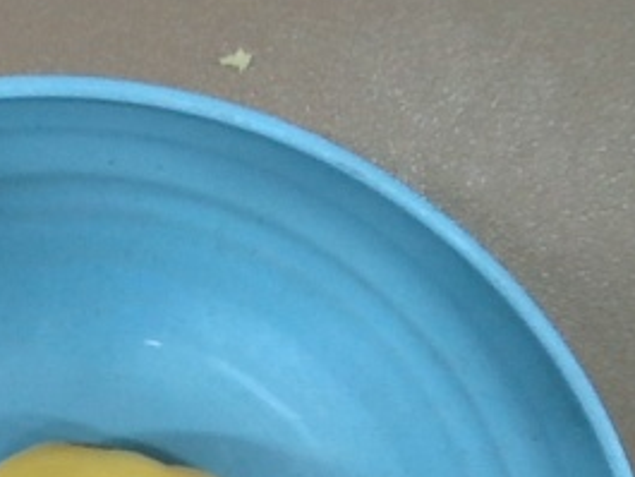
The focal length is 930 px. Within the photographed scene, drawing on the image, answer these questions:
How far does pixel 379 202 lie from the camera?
15.0 cm

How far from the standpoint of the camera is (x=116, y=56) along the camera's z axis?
0.526 ft

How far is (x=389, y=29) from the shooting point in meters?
0.167

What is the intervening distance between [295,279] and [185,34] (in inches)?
1.83

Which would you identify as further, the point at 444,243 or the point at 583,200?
the point at 583,200

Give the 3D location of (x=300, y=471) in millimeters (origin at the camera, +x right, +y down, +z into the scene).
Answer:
(-3, 40, 160)

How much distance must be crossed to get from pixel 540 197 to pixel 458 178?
1.5 centimetres

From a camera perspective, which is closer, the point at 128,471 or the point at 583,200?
the point at 128,471

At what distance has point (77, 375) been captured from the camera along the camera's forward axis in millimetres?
155

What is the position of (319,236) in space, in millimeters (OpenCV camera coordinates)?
(0, 0, 154)

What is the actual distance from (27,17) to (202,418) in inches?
2.98

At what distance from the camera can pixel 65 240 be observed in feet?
0.499

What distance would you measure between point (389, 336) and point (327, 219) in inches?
0.88

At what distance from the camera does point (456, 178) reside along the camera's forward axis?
16.9cm

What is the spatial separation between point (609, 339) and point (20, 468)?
10.5 cm

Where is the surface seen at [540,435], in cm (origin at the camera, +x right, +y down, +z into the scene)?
(3.5, 3.2, 15.4)

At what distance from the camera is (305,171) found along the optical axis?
0.150 metres

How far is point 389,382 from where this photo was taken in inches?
6.26

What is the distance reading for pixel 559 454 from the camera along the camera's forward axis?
0.154 meters

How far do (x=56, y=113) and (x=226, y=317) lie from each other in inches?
1.74
